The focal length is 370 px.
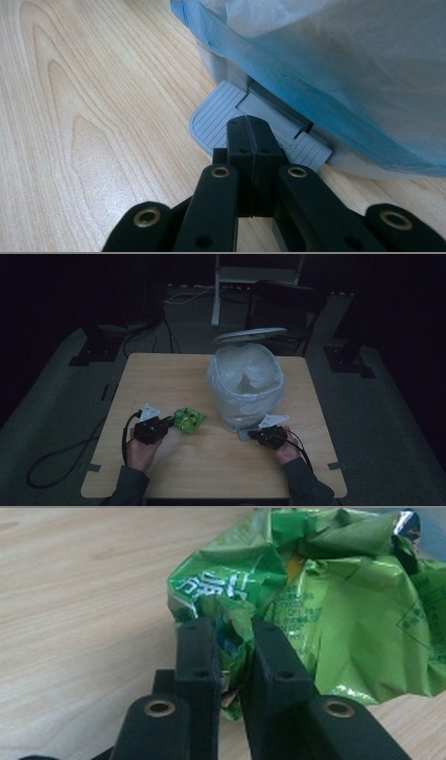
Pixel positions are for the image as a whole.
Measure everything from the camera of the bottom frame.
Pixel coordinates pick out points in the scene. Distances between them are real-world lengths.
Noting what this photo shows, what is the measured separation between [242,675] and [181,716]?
30 mm

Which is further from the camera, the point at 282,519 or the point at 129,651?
the point at 129,651

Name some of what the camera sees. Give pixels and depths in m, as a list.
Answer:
- crumpled green snack wrapper (342, 605): 0.131 m

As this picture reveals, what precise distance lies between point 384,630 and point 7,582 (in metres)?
0.21

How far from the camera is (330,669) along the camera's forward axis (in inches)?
5.01

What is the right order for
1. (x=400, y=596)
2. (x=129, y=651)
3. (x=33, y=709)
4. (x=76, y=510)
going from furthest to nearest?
(x=76, y=510) > (x=129, y=651) > (x=33, y=709) > (x=400, y=596)

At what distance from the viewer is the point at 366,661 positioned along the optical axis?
5.10 inches

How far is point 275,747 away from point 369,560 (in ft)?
0.26

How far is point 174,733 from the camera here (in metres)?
0.06

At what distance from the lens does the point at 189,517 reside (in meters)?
0.28

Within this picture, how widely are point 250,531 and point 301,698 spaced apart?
0.249 ft

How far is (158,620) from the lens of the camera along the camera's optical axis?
22.0 cm

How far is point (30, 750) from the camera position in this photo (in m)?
0.16

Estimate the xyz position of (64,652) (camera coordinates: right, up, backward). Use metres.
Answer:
(-0.086, -0.010, -0.195)

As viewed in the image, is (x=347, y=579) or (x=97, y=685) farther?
(x=97, y=685)

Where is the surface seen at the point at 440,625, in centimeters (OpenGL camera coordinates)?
(7.4, 0.3, -13.4)

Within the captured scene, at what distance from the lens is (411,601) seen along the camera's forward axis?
0.402 ft

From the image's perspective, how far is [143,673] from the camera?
19.7 centimetres
